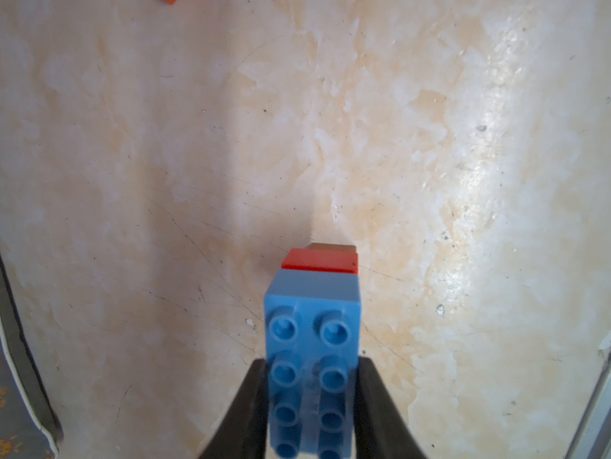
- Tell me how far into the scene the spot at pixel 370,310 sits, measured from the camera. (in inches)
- About 7.3 inches.
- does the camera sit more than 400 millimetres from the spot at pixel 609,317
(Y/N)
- N.
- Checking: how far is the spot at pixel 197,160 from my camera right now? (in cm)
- About 18.4 centimetres.
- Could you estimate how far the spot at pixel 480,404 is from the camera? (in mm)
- About 189 millimetres.
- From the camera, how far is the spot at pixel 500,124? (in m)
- About 0.145 metres.
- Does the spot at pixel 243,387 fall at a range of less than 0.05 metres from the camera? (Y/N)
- N.
